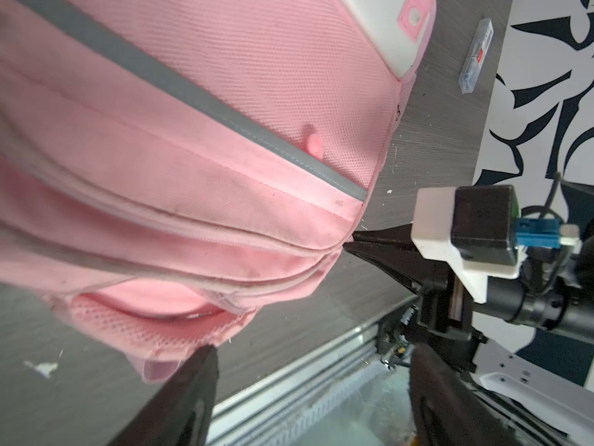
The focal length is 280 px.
[INFO] distance from camera to the point at column 304, row 21: 16.1 cm
[INFO] range to the point at column 501, row 357: 42.9 cm
[INFO] nearer the camera, the point at column 106, row 159 or the point at column 199, row 193: the point at column 106, row 159
[INFO] distance from the point at column 501, row 357 to the point at column 199, row 193: 50.7 cm
[INFO] estimated depth of the point at column 151, row 346: 19.6 cm
